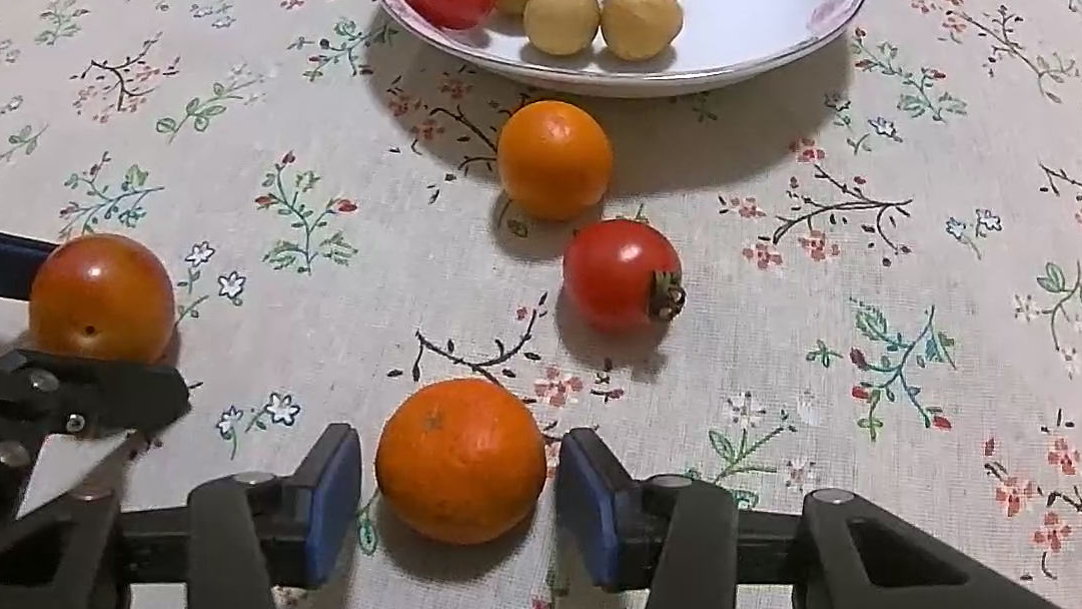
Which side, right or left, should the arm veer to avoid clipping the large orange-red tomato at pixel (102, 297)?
Right.
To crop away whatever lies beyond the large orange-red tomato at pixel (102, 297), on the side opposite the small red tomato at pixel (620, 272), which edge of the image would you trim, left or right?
Left.
